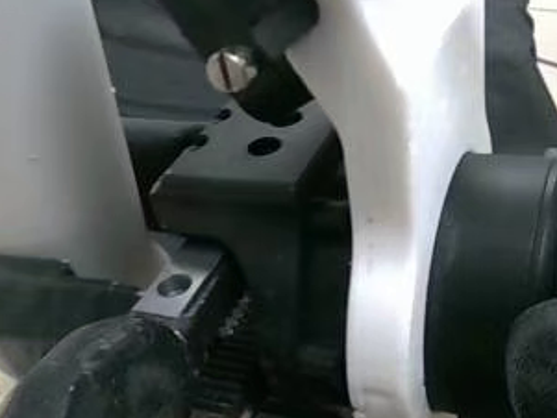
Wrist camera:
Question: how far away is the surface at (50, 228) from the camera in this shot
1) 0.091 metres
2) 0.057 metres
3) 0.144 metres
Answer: 3)

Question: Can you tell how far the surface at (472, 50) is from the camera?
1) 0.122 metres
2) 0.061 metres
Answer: 1)

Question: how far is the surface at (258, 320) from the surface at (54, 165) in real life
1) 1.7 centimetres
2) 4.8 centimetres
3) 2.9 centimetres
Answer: 2)

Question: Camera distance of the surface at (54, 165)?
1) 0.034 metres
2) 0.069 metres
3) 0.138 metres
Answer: 3)

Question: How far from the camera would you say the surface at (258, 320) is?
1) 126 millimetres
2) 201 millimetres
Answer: 1)

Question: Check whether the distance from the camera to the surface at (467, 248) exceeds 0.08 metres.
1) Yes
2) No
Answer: 1)

